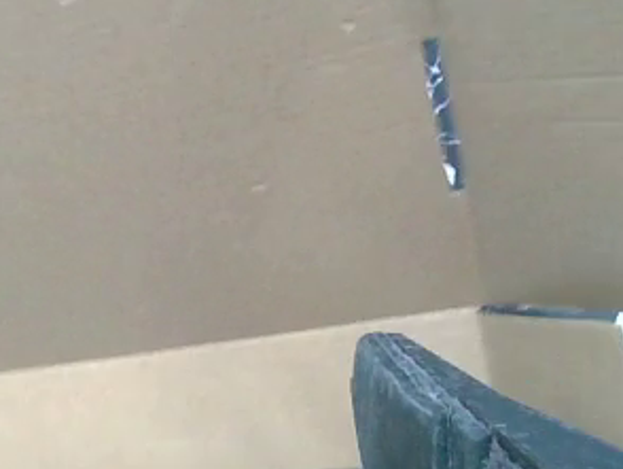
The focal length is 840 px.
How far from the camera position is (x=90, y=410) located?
0.38 metres

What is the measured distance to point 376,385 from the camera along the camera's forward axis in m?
0.13

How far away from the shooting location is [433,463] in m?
0.11

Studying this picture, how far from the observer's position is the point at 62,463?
372mm

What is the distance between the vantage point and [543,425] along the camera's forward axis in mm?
102

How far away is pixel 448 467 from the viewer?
0.10 meters

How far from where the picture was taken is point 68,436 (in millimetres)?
376
